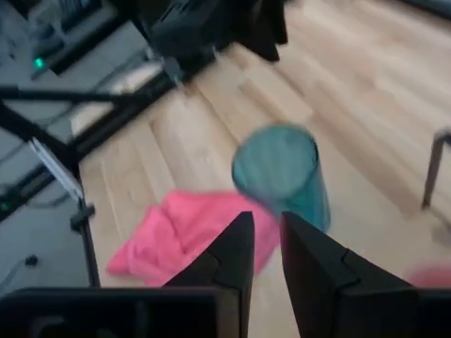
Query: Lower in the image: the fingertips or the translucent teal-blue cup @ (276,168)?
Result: the fingertips
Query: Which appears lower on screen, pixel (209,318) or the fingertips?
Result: pixel (209,318)
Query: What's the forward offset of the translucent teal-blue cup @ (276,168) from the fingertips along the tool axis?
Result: 19.8 cm
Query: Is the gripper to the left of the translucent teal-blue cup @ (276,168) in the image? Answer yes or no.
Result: yes
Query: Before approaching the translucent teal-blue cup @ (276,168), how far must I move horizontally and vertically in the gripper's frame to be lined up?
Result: right 2.4 cm; down 5.1 cm
